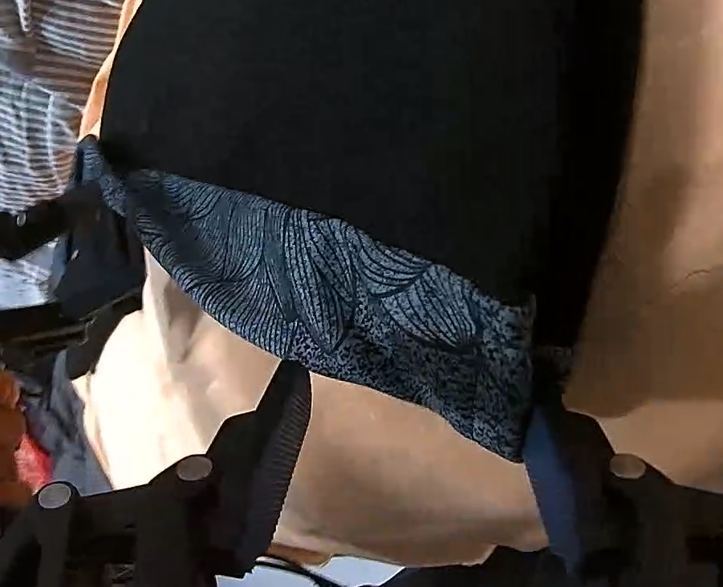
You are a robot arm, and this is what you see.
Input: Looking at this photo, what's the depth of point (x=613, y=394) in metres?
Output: Approximately 0.113 metres
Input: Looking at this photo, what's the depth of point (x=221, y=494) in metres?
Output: Approximately 0.078 metres
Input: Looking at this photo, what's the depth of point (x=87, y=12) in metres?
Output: Approximately 0.380 metres
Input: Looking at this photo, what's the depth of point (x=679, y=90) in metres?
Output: Approximately 0.084 metres
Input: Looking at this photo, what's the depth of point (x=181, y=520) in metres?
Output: Approximately 0.067 metres
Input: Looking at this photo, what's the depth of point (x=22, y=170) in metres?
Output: Approximately 0.544 metres
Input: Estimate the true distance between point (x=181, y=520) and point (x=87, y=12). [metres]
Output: Approximately 0.501 metres
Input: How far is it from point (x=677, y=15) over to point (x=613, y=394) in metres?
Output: Approximately 0.093 metres
